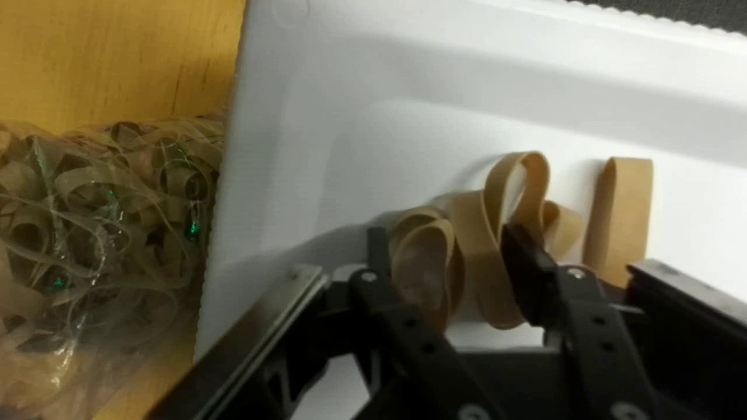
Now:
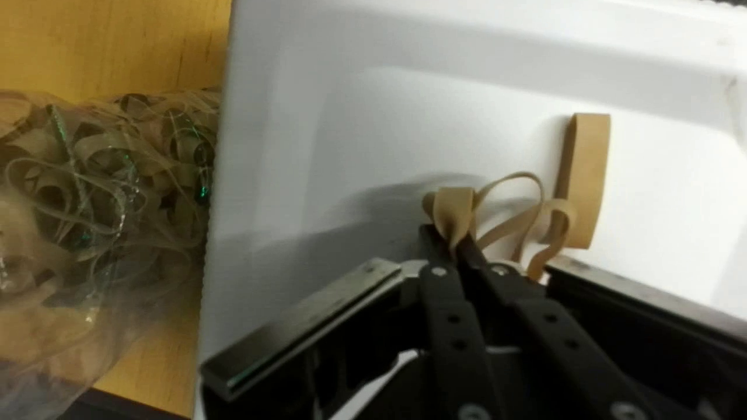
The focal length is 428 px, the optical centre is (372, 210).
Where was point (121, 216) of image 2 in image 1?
[101, 257]
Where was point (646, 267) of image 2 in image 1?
hidden
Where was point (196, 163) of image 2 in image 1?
[187, 196]
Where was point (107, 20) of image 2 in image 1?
[102, 46]
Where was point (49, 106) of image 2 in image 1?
[30, 137]
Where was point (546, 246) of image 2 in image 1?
hidden
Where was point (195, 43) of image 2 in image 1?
[192, 70]
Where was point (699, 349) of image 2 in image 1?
on the gripper
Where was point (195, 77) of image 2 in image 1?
[191, 104]
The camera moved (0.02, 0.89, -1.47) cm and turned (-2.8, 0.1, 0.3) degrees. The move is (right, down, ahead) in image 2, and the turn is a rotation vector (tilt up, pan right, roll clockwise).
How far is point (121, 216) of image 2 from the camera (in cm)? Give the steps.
Same point in image 1: (101, 257)
Lens distortion: small
With the camera's turn undone = (101, 257) rotated by (2.8, -0.1, -0.3) degrees = (101, 237)
Parallax in y = 237 - 216 = 21 px
Pixels from centre = 237 - 210 = 27 px
Depth = (focal length * move down - pixels from centre * move ahead) / parallax = (428 * 0.89 - 27 * (-1.47)) / 21 = (380.92 - (-39.69)) / 21 = 420.61 / 21 = 20.0 cm
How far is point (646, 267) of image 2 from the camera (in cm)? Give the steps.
Same point in image 1: hidden, so can't triangulate
Depth ≈ 19.3 cm
